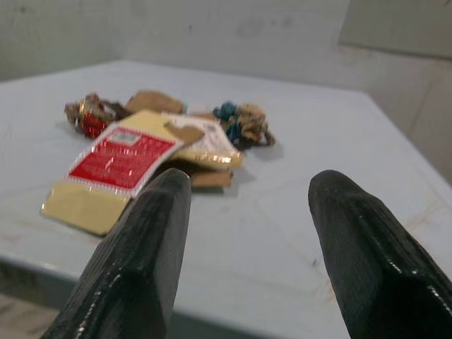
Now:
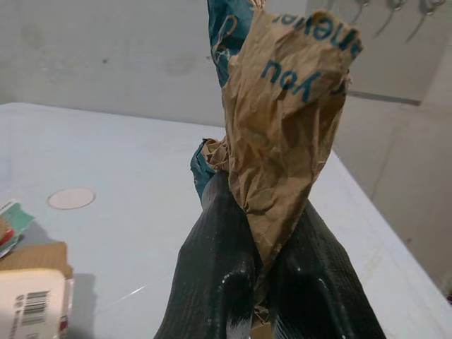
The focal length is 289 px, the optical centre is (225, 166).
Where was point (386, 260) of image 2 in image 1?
[393, 146]
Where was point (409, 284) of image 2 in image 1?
[403, 154]
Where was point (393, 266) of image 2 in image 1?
[396, 148]
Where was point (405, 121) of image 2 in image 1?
[440, 77]
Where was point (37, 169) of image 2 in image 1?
[168, 93]
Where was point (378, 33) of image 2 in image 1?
out of view
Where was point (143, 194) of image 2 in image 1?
hidden
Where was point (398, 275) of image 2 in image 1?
[398, 151]
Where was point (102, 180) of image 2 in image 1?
[209, 100]
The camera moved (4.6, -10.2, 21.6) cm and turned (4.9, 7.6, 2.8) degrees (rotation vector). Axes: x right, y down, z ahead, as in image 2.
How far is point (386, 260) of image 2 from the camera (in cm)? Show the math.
Same point in image 1: (393, 146)
Lens distortion: small
Without the rotation = (393, 146) rotated by (-4.9, -7.6, -2.8) degrees = (344, 165)
Disparity in y = 165 − 260 = -95 px
Pixels from centre = 165 − 166 = -1 px
Depth = (focal length × move down − pixels from centre × move ahead) ÷ disparity = (289 × (-10.2) − (-1) × 21.6) ÷ (-95) = (-2947.8 − (-21.6)) ÷ (-95) = -2926.2 ÷ (-95) = 30.8 cm
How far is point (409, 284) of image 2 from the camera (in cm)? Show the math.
Same point in image 1: (403, 154)
Lens distortion: small
Without the rotation = (403, 154) rotated by (-4.9, -7.6, -2.8) degrees = (354, 172)
Disparity in y = 172 − 284 = -112 px
Pixels from centre = 172 − 166 = 6 px
Depth = (focal length × move down − pixels from centre × move ahead) ÷ disparity = (289 × (-10.2) − 6 × 21.6) ÷ (-112) = (-2947.8 − 129.6) ÷ (-112) = -3077.4 ÷ (-112) = 27.5 cm
